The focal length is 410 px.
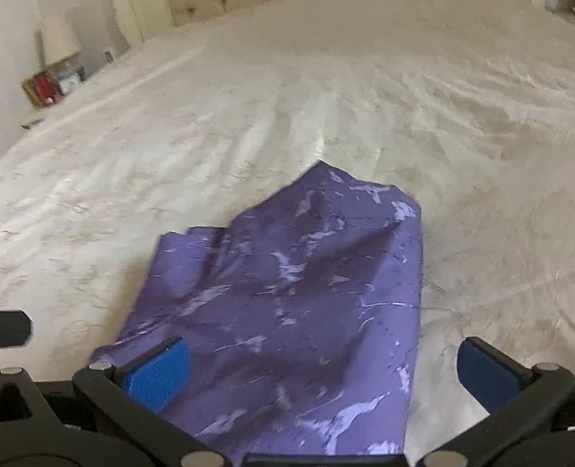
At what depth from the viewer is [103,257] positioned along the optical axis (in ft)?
1.645

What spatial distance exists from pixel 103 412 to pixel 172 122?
78.4 cm

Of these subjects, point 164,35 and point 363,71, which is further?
point 164,35

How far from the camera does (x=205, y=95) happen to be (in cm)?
84.6

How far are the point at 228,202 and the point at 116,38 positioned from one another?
146.2cm

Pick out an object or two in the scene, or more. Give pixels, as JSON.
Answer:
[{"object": "purple garment", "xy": [299, 320]}]

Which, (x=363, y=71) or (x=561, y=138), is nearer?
(x=561, y=138)

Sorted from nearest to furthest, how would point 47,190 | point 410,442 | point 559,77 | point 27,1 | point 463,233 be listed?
1. point 410,442
2. point 463,233
3. point 559,77
4. point 47,190
5. point 27,1

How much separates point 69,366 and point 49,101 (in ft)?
5.021

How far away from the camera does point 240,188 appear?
549mm

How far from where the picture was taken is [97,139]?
82.6 cm

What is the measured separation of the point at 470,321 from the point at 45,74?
185.4cm

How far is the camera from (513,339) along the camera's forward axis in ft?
0.853

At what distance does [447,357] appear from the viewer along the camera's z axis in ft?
0.926

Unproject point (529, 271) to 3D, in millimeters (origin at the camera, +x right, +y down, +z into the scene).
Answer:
(198, 30, 289)

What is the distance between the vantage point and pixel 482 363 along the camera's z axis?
3.95 inches

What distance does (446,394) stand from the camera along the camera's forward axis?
26.2cm

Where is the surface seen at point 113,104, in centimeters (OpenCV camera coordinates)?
(-47.2, -34.5, 97.7)
